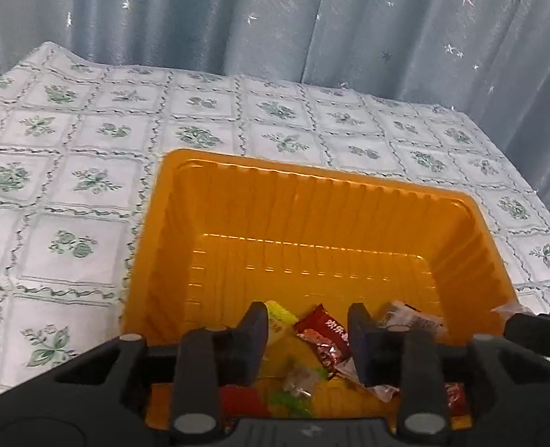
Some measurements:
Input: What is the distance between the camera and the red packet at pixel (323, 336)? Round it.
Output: 27 cm
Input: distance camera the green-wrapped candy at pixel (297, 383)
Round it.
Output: 24 cm
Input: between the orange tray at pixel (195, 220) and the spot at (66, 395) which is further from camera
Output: The orange tray at pixel (195, 220)
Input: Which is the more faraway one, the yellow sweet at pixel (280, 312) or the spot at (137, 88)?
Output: The spot at (137, 88)
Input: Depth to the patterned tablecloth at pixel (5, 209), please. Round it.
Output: 30 cm
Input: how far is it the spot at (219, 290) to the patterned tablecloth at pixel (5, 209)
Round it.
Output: 21 cm
